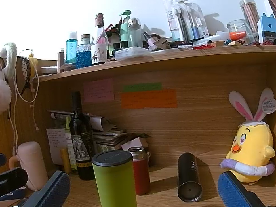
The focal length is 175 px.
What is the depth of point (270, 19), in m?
0.290
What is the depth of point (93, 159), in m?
0.268
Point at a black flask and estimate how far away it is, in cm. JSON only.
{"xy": [188, 181], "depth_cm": 39.7}
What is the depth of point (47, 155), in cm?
60.9
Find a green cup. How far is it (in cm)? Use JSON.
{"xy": [116, 195], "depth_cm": 25.5}
